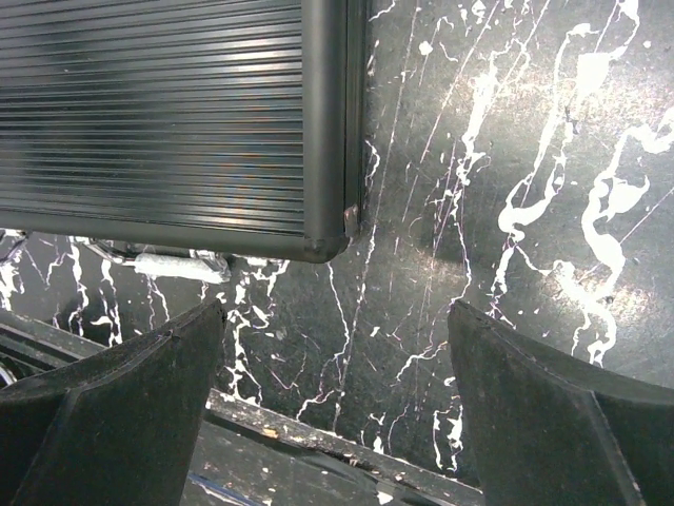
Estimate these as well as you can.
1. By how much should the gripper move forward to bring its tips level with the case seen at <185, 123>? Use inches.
3.8 inches ahead.
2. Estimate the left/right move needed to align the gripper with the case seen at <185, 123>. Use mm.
Should be 73 millimeters left.
